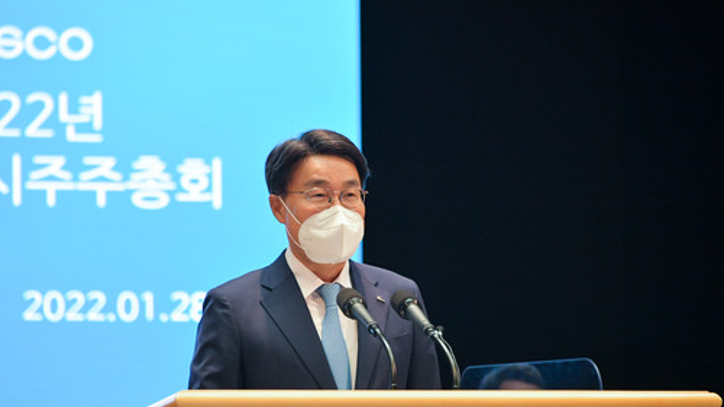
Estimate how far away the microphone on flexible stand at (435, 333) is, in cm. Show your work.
Opposite edges: (393, 293), (460, 383)
Real size across the line of sight: about 17.8 cm
Size in pixels = sqrt((460 - 393)^2 + (383 - 293)^2) = 112 px
Focal length: about 2950 px
Distance from the camera = focal length * real size / size in pixels = 2950 * 17.8 / 112 = 468.8 cm
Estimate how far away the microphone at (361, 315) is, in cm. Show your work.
Opposite edges: (339, 291), (396, 383)
Real size across the line of sight: about 17.3 cm
Size in pixels = sqrt((396 - 339)^2 + (383 - 291)^2) = 108 px
Distance from the camera = focal length * real size / size in pixels = 2950 * 17.3 / 108 = 472.5 cm
